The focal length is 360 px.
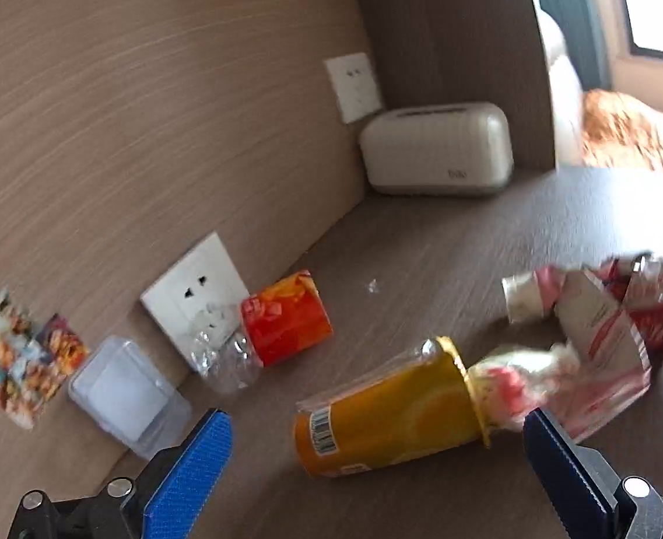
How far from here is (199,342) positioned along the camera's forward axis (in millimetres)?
283

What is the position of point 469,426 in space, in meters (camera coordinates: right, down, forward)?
(0.057, 0.064, 0.131)

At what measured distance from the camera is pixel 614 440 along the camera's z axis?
12.5 cm

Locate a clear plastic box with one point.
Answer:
(123, 397)

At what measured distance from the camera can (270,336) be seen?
9.23 inches

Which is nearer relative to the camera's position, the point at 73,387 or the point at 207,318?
the point at 73,387

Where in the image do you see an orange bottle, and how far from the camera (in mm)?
[390,422], 140 mm

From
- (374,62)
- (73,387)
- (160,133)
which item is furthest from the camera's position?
(374,62)

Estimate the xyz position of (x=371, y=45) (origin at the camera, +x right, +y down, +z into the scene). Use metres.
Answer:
(0.044, -0.314, 0.429)

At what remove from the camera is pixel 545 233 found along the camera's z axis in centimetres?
28.6

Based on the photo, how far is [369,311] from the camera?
0.903 ft

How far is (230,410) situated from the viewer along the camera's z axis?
0.779 ft

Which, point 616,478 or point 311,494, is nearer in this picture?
point 616,478

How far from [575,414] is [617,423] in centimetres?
5.0

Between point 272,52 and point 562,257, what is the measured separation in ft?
1.087

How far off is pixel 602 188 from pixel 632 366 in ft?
1.014

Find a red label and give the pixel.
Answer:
[280,327]

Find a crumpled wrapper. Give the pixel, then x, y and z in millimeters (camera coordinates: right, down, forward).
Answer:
[518, 387], at (78, 48, 129)

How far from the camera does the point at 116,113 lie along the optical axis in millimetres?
214

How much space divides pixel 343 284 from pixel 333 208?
0.427ft

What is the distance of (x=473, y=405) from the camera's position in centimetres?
12.9
